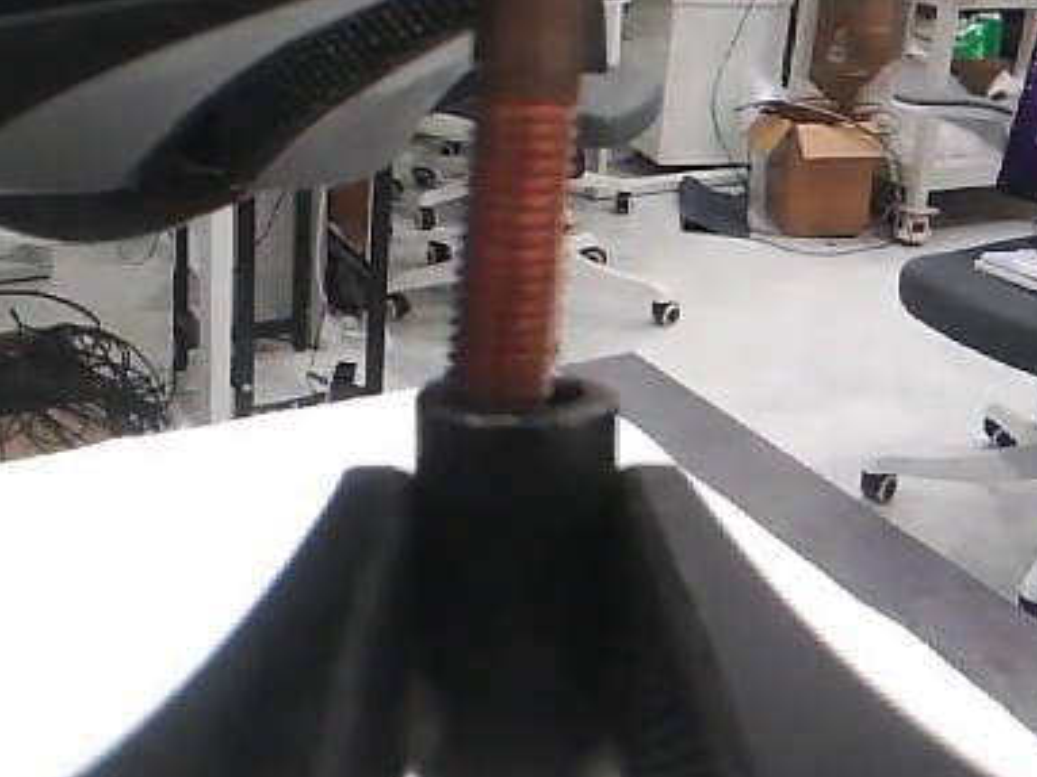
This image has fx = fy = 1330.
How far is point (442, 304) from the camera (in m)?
2.96
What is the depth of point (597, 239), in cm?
326.3
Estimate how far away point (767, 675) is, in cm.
8.3
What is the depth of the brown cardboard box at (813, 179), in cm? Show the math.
Physical size ≈ 31.3 cm
Endpoints: (756, 171), (871, 187)
Size in the image = √((871 - 756)² + (187 - 171)²) = 116 px
Distance from the camera = focal length · physical size / size in the image = 1330 · 31.3 / 116 = 358.9 cm
